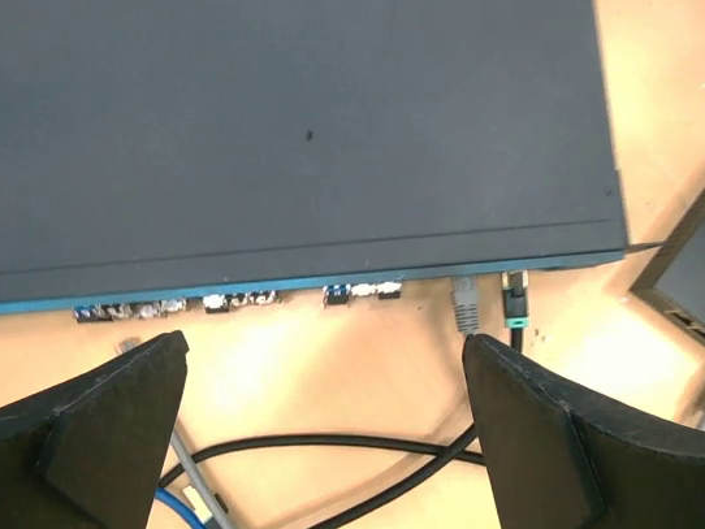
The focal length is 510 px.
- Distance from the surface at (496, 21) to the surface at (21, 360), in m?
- 0.329 m.
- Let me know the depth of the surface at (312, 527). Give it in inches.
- 10.5 in.
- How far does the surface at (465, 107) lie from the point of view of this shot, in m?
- 0.267 m.
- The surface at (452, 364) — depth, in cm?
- 29.3 cm.
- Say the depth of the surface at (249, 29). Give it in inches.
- 10.7 in.
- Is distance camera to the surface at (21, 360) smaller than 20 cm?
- No.
